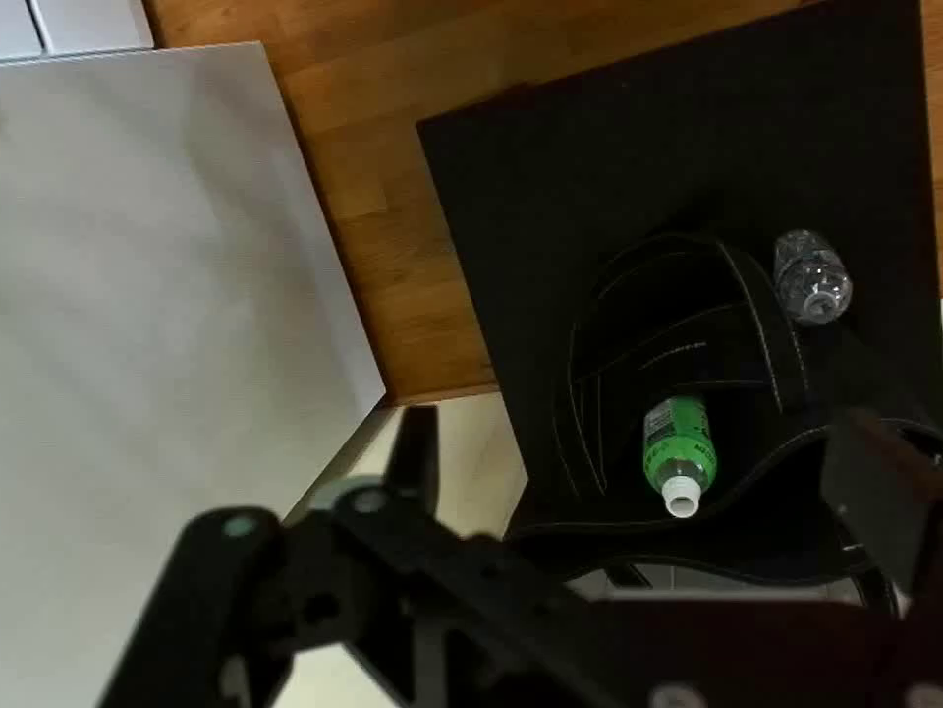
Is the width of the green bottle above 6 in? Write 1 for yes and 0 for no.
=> 0
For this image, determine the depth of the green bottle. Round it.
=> About 25 in.
